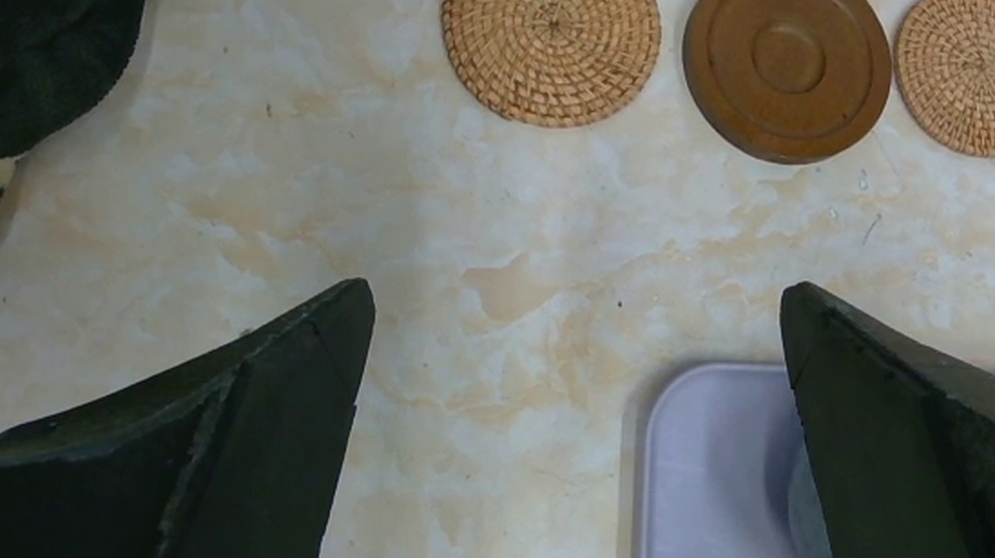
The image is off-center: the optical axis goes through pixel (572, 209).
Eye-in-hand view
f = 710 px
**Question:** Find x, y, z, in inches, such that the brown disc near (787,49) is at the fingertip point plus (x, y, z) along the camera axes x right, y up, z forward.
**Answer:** 4.2, 3.9, 8.3

